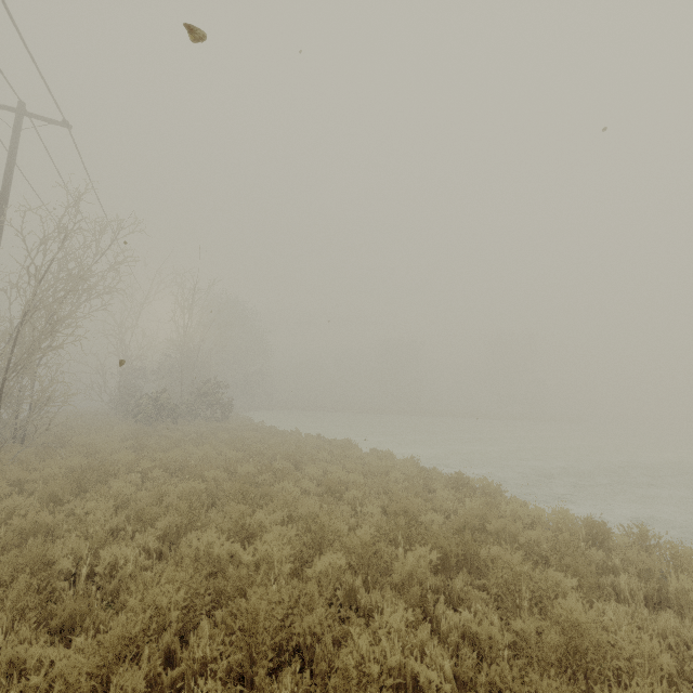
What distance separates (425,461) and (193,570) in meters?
12.7

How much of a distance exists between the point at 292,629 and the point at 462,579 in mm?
2729

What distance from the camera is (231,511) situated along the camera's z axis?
6230mm

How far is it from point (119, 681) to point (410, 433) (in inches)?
1205

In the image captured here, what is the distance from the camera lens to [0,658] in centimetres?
297

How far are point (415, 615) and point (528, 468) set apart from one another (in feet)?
44.7

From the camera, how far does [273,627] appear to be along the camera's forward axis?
3465mm

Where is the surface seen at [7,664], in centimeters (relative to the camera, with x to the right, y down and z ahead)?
(-296, 277, 302)

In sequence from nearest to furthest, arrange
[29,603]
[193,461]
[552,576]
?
1. [29,603]
2. [552,576]
3. [193,461]

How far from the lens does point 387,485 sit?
9.30 meters

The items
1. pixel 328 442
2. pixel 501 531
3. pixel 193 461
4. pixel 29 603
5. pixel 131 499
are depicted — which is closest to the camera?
pixel 29 603

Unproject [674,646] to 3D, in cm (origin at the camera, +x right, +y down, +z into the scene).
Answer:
(321, 294, 339)

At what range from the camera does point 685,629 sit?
12.6ft

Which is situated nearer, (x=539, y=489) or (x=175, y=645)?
(x=175, y=645)

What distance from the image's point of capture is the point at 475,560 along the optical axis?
17.1ft

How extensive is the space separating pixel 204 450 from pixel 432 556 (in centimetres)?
1084

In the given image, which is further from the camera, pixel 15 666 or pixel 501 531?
pixel 501 531

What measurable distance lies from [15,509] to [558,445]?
28.7 m

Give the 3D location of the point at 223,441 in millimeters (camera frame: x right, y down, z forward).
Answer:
(-6080, 4687, 17141)
